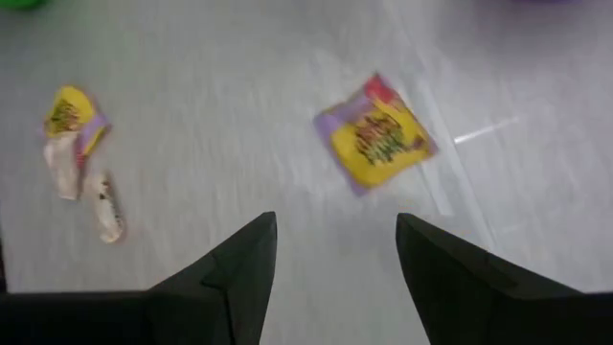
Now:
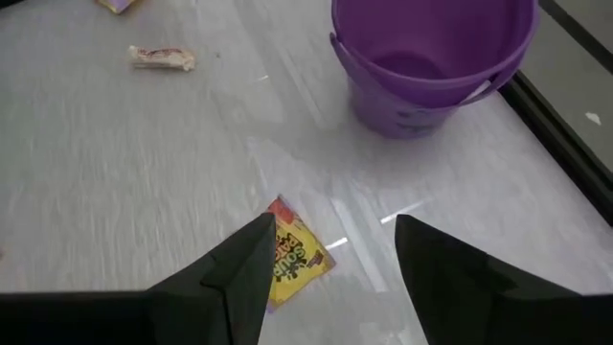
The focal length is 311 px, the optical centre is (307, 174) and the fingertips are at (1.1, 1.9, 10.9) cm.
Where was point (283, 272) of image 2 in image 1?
[378, 155]
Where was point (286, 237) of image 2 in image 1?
[383, 118]
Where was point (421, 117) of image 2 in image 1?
out of view
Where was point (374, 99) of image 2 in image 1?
out of view
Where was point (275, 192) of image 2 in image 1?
[372, 68]
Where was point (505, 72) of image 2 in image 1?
out of view
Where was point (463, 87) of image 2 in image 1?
out of view
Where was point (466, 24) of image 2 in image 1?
out of view
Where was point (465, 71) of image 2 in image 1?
out of view
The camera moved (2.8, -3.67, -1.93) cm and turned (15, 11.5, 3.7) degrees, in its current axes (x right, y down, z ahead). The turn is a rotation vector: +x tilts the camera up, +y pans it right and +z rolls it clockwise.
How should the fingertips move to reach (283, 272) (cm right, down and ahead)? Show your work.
In image 1: (378, 155)
Lens distortion: small
With the camera's turn undone = (378, 155) rotated by (-15, -11.5, -3.7) degrees = (316, 234)
Disparity in y = 234 - 272 = -38 px
Pixels from centre = 234 - 174 = 60 px
Depth = (focal length × move down - pixels from centre × move ahead) / disparity = (311 × (-3.67) - 60 × (-1.93)) / (-38) = (-1141.37 - (-115.8)) / (-38) = -1025.57 / (-38) = 27.0 cm
Right of the camera = (x - centre x) × depth / focal length = (283 - 307) × 27.0 / 311 = -2.1 cm
Down from the camera = (y - centre y) × depth / focal length = (272 - 174) × 27.0 / 311 = 8.5 cm
From the fingertips = (right, down, depth) - fingertips = (-2.1, 8.5, 27.0) - (1.1, 1.9, 10.9) = (-3.2, 6.6, 16.1) cm
Is that point where the fingertips would close? no
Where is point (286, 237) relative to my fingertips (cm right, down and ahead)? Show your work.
In image 1: (383, 118)
Lens distortion: small
With the camera's turn undone = (383, 118) rotated by (-15, -11.5, -3.7) degrees = (317, 198)
Disparity in y = 198 - 237 = -39 px
Pixels from centre = 198 - 174 = 24 px
Depth = (focal length × move down - pixels from centre × move ahead) / disparity = (311 × (-3.67) - 24 × (-1.93)) / (-39) = (-1141.37 - (-46.32)) / (-39) = -1095.05 / (-39) = 28.1 cm
Right of the camera = (x - centre x) × depth / focal length = (286 - 307) × 28.1 / 311 = -1.9 cm
Down from the camera = (y - centre y) × depth / focal length = (237 - 174) × 28.1 / 311 = 5.7 cm
From the fingertips = (right, down, depth) - fingertips = (-1.9, 5.7, 28.1) - (1.1, 1.9, 10.9) = (-3.0, 3.8, 17.2) cm
Is that point where the fingertips would close? no
